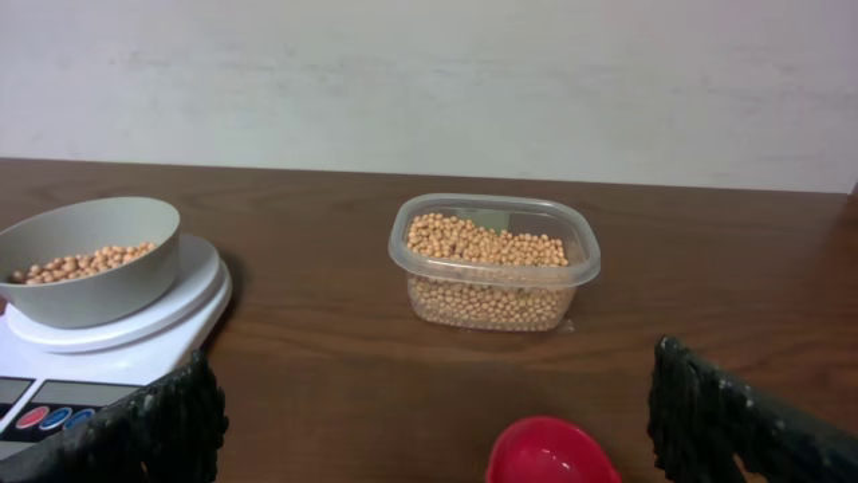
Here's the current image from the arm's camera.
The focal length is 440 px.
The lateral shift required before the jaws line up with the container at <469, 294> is 1.3 in to the right.
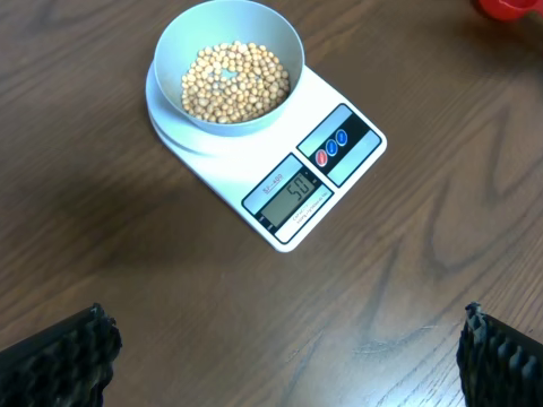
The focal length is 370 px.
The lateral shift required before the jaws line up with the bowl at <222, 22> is 2.4 in to the left.
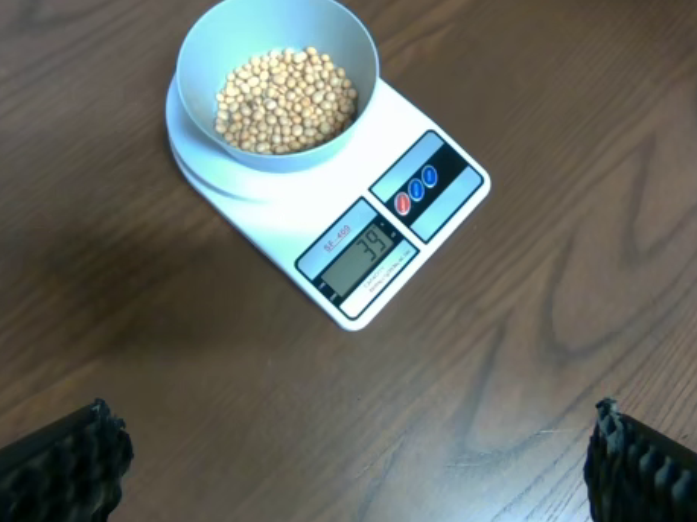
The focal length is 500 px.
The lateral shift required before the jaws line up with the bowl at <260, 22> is 2.6 in to the left.
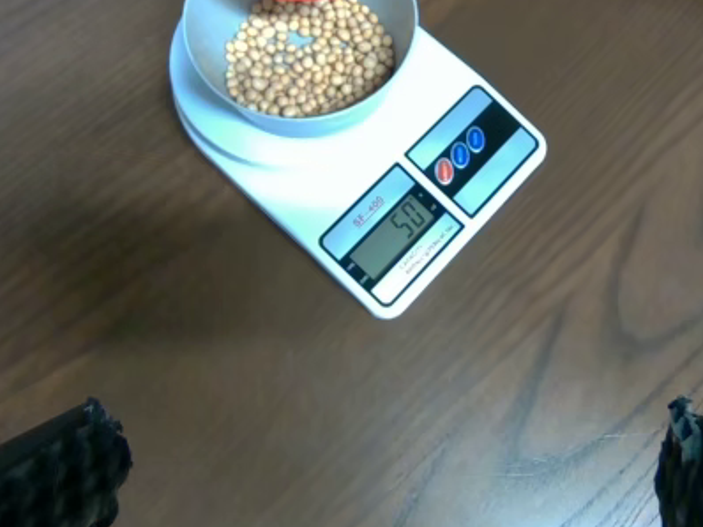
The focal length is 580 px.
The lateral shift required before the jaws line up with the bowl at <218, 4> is 3.9 in to the left.
